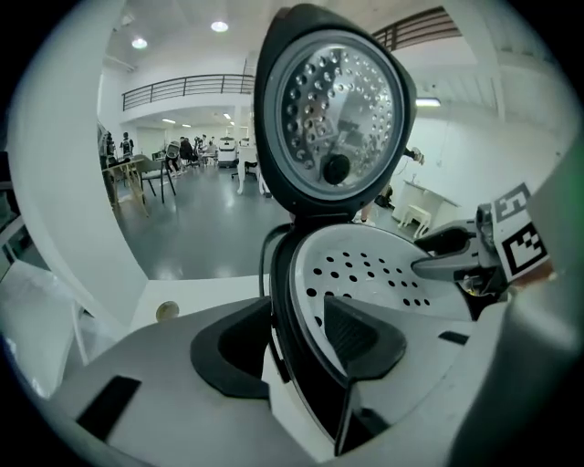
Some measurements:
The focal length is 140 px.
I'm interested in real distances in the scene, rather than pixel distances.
Could you work out the distance between the spot at pixel (x=300, y=114) and the spot at pixel (x=344, y=329)?
202mm
what depth is the spot at pixel (x=326, y=233) at
178mm
Depth order question: does the spot at pixel (x=193, y=289) come after the spot at pixel (x=344, y=329) going away from the camera? Yes or no?
yes
How far back is the spot at pixel (x=399, y=184) relative to the spot at pixel (x=300, y=114), as seen by the camera?
2352mm
